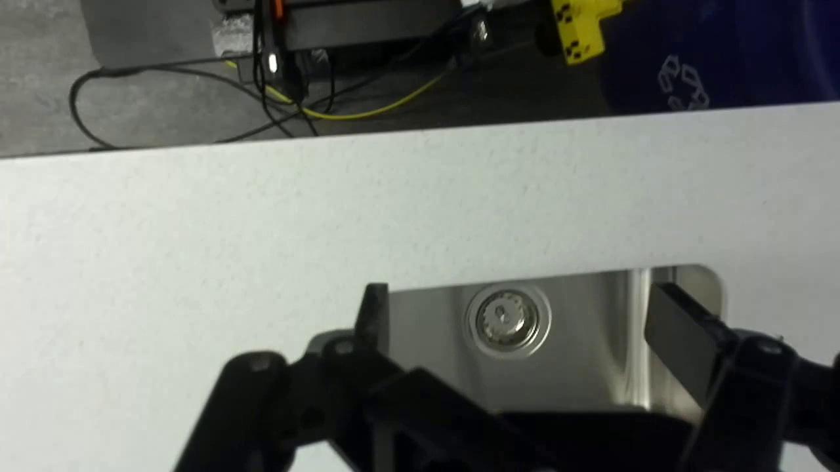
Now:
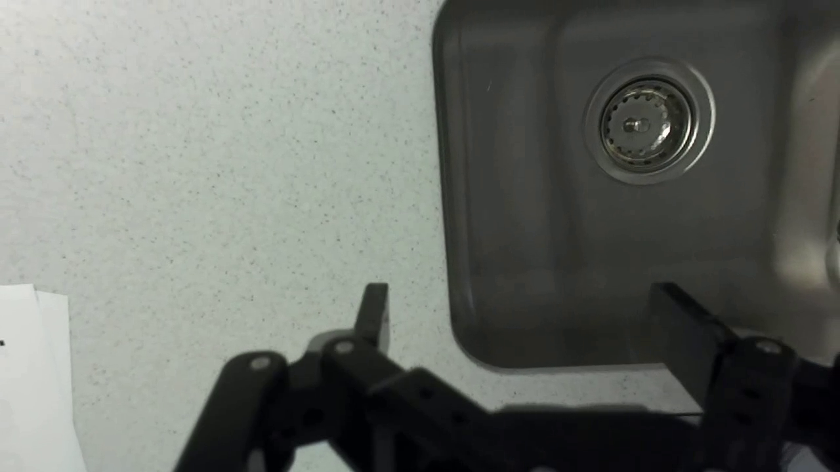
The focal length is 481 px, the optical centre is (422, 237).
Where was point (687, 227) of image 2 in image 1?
[540, 386]
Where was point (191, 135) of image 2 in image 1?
[196, 392]
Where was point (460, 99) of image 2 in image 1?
hidden
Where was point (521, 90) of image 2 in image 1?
[422, 302]
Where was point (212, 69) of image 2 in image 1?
[212, 351]
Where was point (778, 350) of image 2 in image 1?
on the gripper
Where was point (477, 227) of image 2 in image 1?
hidden
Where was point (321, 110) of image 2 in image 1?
hidden
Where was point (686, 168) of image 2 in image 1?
[537, 347]
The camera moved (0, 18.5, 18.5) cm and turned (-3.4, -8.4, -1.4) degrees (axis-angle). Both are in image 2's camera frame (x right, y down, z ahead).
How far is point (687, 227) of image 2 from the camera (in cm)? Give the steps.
Same point in image 1: (540, 386)
Lens distortion: small
Corrected for the turn = (540, 386) rotated by (3.4, 8.4, 1.4) degrees = (612, 365)
Shift in y = 365 − 227 = 138 px
Pixels from centre = 365 − 237 = 128 px
Depth = (focal length × move down − pixels from centre × move ahead) / shift = (481 × 18.5 − 128 × 18.5) / 138 = (8898.5 − 2368) / 138 = 6530.5 / 138 = 47.3 cm
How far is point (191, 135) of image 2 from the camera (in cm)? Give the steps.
Same point in image 1: (196, 392)
Lens distortion: small
Corrected for the turn = (196, 392) rotated by (3.4, 8.4, 1.4) degrees = (277, 349)
Shift in y = 349 − 135 = 214 px
Pixels from centre = 349 − 237 = 112 px
Depth = (focal length × move down − pixels from centre × move ahead) / shift = (481 × 18.5 − 112 × 18.5) / 214 = (8898.5 − 2072) / 214 = 6826.5 / 214 = 31.9 cm
